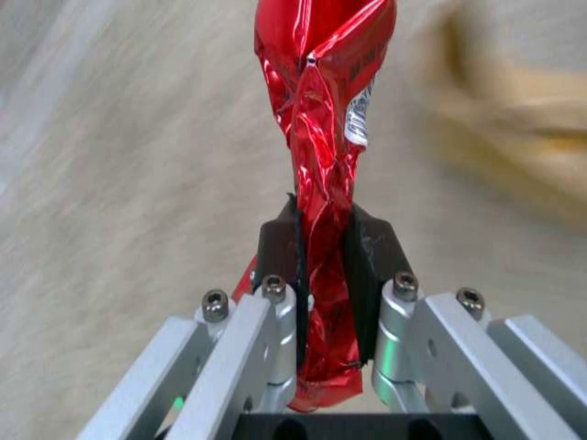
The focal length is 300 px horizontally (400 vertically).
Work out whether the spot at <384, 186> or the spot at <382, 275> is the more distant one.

the spot at <384, 186>

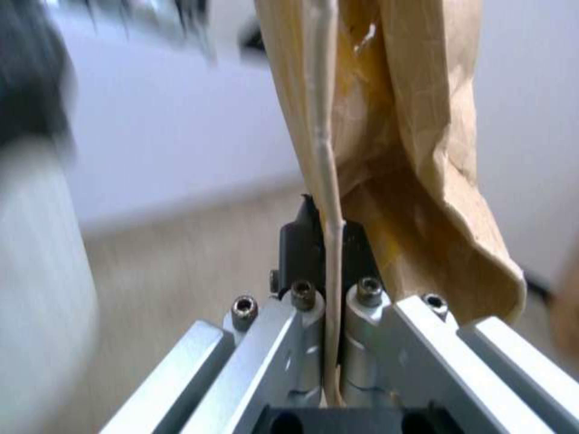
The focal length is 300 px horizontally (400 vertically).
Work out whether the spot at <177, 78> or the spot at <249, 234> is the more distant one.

the spot at <249, 234>

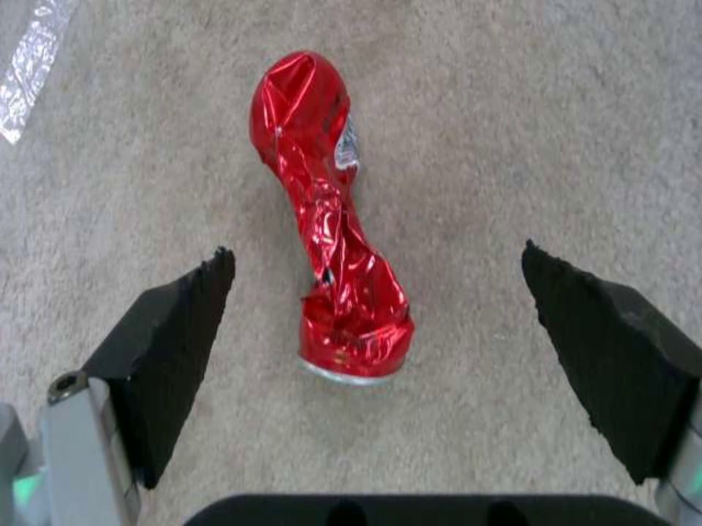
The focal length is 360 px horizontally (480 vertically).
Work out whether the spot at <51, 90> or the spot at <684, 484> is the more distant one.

the spot at <51, 90>

